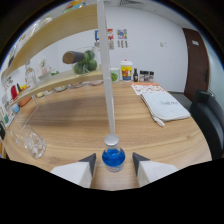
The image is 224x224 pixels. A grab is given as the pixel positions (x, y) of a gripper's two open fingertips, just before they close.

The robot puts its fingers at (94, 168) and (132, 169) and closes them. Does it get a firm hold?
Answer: No

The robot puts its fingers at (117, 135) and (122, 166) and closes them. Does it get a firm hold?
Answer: Yes

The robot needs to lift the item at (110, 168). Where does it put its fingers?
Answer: [[91, 153], [134, 151]]

